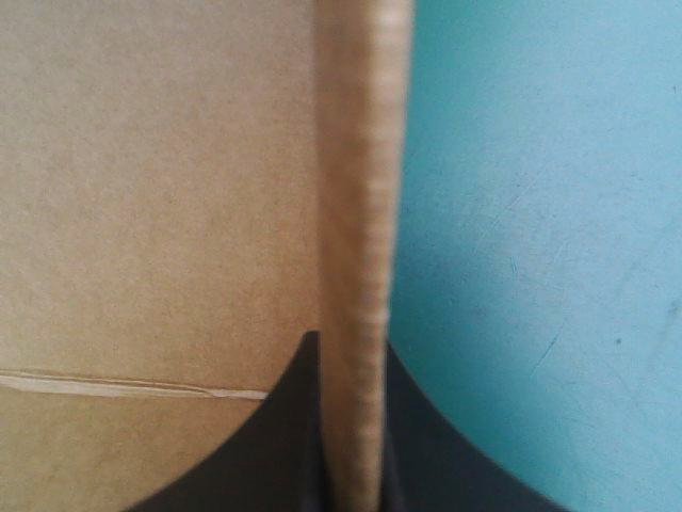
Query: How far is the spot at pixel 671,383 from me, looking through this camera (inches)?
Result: 12.1 inches
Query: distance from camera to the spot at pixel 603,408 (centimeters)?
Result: 31.6 centimeters
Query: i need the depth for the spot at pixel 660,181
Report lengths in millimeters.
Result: 335 millimeters
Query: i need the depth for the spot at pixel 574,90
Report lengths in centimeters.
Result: 36.4 centimeters
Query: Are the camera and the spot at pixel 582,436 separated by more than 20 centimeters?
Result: yep
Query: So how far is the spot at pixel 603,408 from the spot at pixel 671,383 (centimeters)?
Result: 4.0 centimeters
